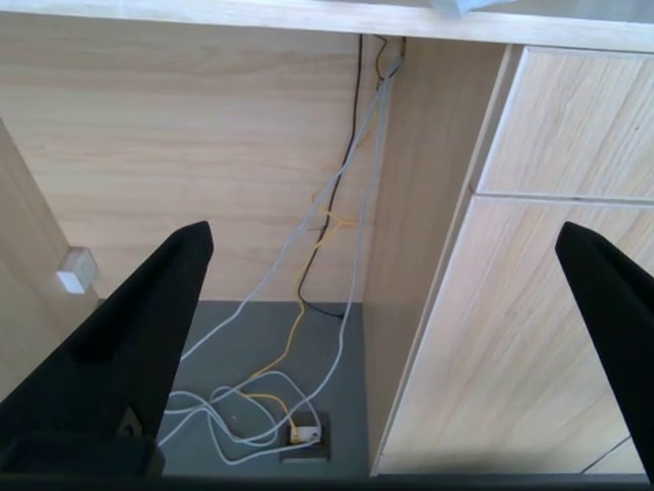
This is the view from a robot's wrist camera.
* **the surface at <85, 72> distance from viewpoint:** 80.9cm
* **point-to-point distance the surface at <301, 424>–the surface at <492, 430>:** 45.4cm
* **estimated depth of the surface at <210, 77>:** 80.6cm
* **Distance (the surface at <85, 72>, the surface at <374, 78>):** 48.7cm
